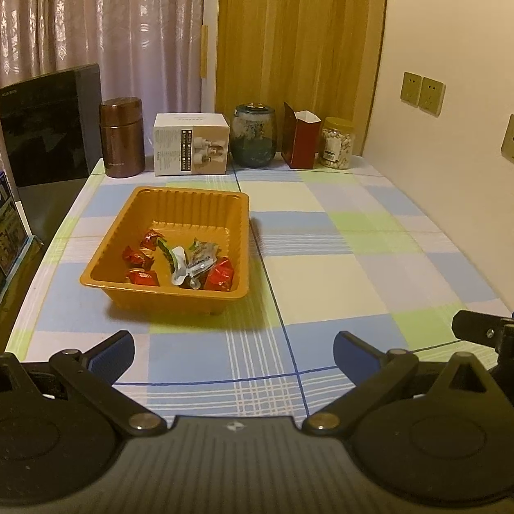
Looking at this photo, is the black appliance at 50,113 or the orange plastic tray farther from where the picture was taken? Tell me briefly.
The black appliance is farther.
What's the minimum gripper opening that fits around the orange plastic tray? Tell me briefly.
Close to 21.4 centimetres.
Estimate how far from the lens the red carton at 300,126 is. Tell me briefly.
The camera is 73.1 centimetres from the red carton at 300,126.
